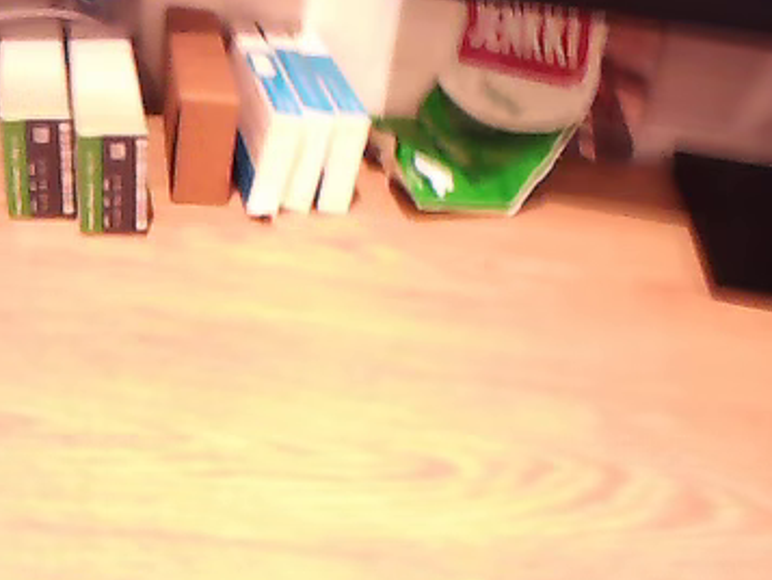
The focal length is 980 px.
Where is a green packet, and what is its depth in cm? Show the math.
Position in the image: (472, 152)
Edge pixels: (393, 137), (540, 182)
Span in the image = √((540 - 393)² + (182 - 137)²) = 154 px
Physical span ≈ 8.6 cm
Depth = focal length × physical span / span in the image = 980 × 8.6 / 154 = 54.7 cm
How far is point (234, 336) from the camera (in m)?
0.400
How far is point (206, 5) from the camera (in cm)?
57.6
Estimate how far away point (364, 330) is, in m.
0.415
